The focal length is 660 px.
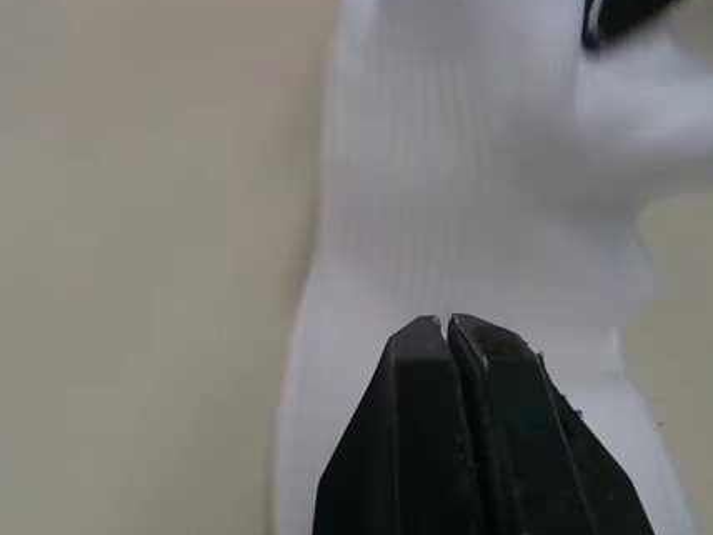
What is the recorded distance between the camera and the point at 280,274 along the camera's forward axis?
17.6 cm

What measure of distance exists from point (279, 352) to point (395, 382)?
0.096 meters

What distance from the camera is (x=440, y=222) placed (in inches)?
5.86

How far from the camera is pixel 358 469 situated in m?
0.064

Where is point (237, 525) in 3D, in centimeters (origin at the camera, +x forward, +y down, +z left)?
(13.6, 5.3, 2.5)

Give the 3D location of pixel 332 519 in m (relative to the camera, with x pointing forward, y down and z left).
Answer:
(0.064, 0.025, 0.002)

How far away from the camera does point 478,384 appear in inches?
2.74

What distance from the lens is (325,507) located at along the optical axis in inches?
2.64

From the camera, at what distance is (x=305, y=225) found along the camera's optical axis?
18.3cm

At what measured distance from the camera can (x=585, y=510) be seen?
58mm

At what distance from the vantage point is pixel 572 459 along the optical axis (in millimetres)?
62

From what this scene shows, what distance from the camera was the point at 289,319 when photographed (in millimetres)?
168

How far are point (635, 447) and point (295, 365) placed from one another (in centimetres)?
7.9

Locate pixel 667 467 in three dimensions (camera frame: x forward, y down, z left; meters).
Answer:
(0.137, 0.043, -0.067)

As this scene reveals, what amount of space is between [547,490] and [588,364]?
9.3cm
